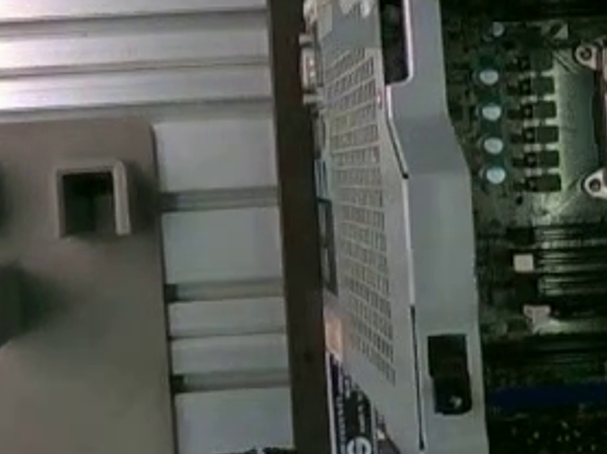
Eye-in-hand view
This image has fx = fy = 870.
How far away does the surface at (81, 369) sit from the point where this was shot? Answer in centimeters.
37.2 cm
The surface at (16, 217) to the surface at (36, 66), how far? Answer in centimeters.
6.7 cm
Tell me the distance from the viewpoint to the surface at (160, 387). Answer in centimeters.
37.7 cm
